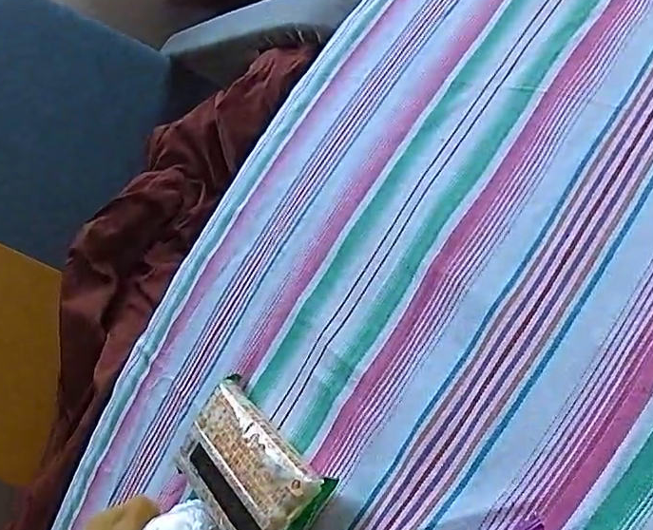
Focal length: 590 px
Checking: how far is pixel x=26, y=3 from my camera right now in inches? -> 30.6
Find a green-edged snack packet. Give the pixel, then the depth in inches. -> x=258, y=481, 8.8 inches
